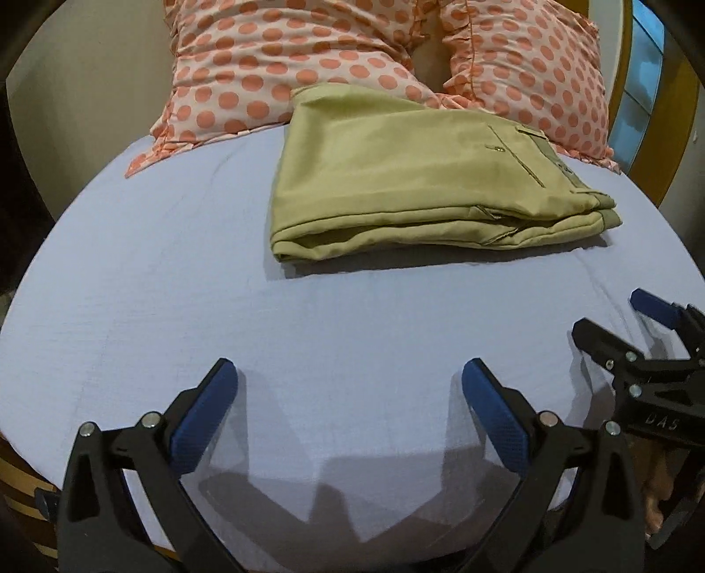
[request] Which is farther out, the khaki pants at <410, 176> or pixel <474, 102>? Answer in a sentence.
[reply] Between pixel <474, 102> and the khaki pants at <410, 176>, the one that lies farther from the camera is pixel <474, 102>.
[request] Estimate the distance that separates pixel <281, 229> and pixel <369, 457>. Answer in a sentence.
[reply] The 3D distance between pixel <281, 229> and pixel <369, 457> comes to 115 mm.
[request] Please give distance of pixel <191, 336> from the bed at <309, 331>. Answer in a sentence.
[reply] The direct distance between pixel <191, 336> and the bed at <309, 331> works out to 63 mm.
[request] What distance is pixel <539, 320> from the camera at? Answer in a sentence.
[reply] The scene depth at pixel <539, 320> is 131 mm.
